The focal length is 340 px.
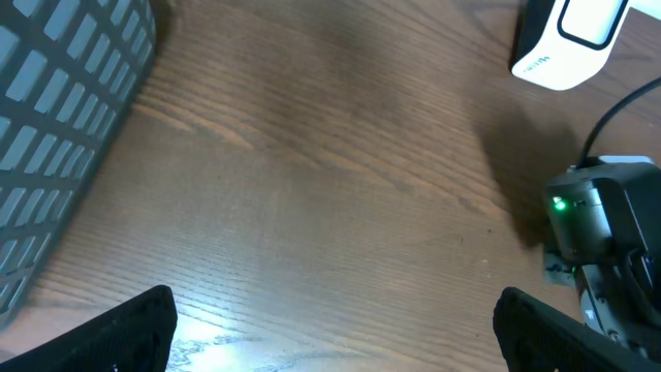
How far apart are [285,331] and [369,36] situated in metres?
0.339

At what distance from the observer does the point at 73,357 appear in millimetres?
63

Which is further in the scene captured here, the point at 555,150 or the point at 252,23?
the point at 555,150

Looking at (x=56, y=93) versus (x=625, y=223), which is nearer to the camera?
(x=56, y=93)

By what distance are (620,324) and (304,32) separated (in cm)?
38.1

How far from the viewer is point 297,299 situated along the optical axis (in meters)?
0.349

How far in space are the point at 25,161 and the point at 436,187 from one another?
14.23 inches

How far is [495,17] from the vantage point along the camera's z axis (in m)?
0.433

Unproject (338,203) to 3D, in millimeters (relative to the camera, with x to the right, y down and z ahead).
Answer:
(6, 17, 367)

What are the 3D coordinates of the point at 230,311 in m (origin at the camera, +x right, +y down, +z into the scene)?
(-0.102, 0.124, 0.334)

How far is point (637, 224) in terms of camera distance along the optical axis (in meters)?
0.212

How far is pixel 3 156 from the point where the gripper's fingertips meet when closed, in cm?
19.2

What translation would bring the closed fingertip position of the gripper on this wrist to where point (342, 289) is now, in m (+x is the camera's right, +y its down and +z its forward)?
(0.011, 0.077, 0.265)

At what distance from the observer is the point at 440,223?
0.392 metres

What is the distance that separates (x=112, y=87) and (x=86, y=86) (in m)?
0.037

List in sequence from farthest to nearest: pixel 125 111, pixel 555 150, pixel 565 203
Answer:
pixel 555 150
pixel 125 111
pixel 565 203

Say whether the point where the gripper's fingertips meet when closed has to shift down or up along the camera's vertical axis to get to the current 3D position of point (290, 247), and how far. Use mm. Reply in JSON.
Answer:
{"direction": "down", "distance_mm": 29}

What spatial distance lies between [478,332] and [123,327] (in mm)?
408

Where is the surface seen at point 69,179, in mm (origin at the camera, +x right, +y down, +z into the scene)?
(-202, -6, 255)

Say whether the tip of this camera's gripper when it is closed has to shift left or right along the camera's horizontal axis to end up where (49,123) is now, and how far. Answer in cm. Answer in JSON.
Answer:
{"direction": "left", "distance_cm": 16.6}

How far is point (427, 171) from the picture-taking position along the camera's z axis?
393mm

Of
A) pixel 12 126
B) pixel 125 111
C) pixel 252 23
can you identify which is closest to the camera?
pixel 12 126

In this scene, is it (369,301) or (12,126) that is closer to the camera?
(12,126)

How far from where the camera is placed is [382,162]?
381 mm

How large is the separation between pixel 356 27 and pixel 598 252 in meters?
0.320

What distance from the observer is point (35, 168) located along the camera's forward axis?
20.3 cm

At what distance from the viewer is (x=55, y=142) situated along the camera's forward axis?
0.210 metres
